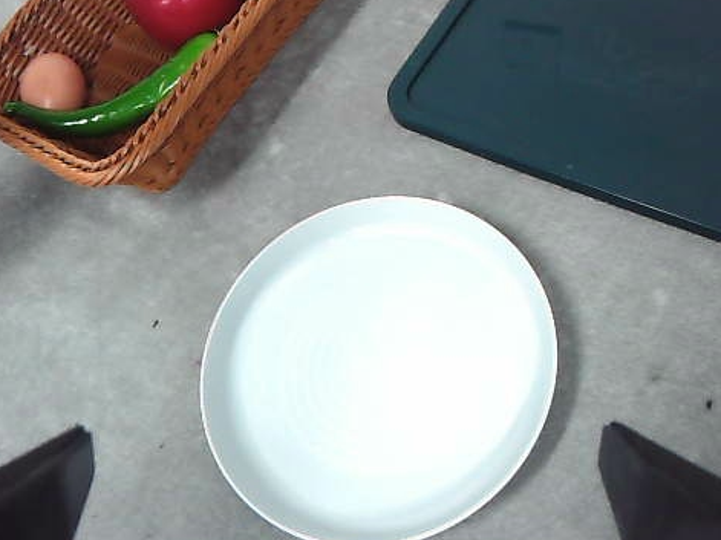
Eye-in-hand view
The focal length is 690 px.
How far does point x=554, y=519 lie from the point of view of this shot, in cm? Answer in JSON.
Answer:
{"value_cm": 30.6}
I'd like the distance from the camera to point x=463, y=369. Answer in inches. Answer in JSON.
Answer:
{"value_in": 13.6}
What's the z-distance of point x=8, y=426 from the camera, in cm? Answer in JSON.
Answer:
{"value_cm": 42.2}
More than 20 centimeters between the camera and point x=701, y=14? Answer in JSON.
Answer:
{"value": true}
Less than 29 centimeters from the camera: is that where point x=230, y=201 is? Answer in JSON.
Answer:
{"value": false}
